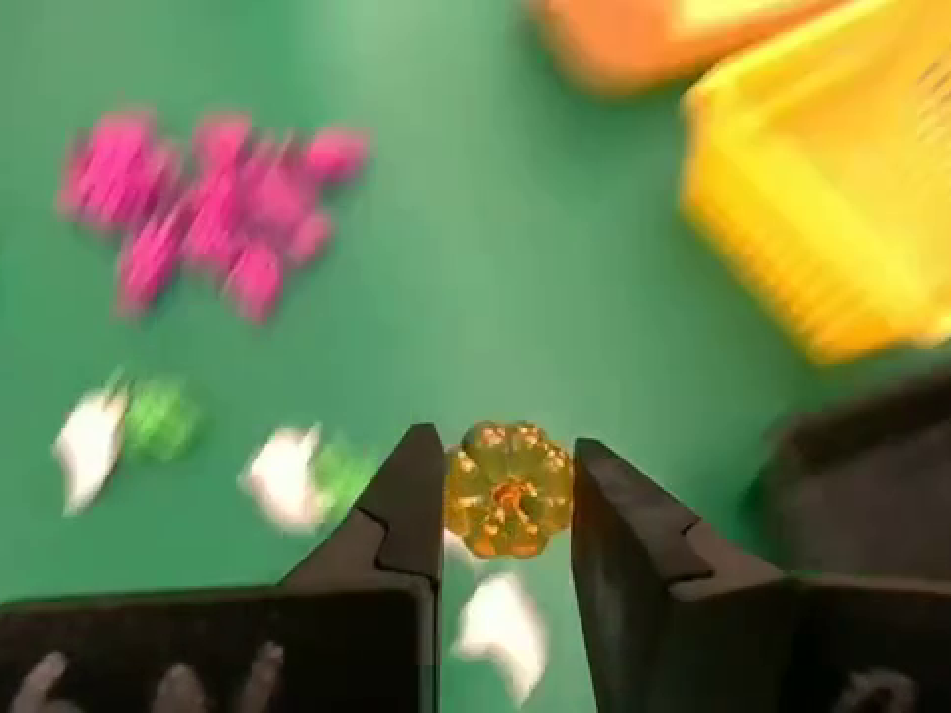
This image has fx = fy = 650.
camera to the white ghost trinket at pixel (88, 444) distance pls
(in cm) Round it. The depth is 22 cm.
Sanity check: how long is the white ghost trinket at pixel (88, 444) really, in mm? It's 38 mm long.
